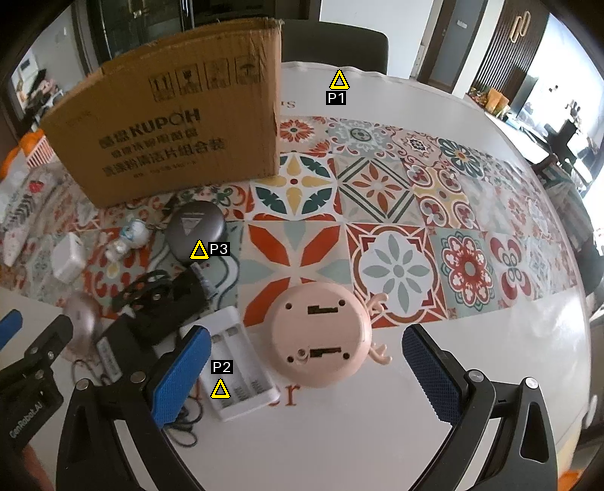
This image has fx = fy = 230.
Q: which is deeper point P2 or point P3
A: Point P3
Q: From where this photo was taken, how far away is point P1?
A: 0.38 m
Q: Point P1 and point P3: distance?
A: 0.46 m
